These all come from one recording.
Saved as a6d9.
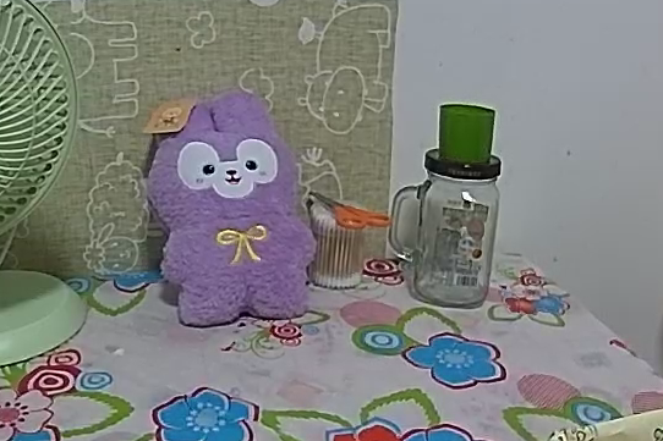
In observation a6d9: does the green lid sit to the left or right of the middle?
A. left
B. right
B
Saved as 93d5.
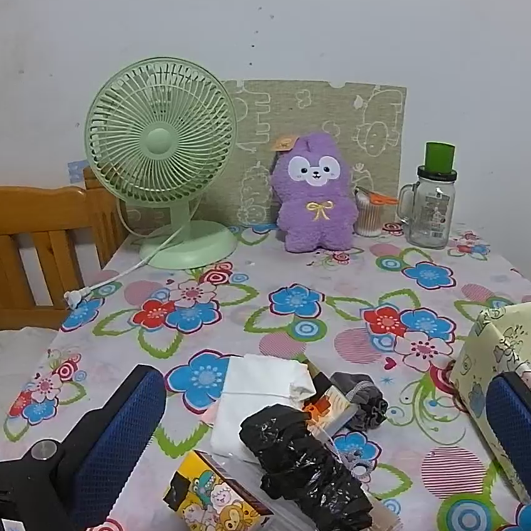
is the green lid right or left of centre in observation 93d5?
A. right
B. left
A
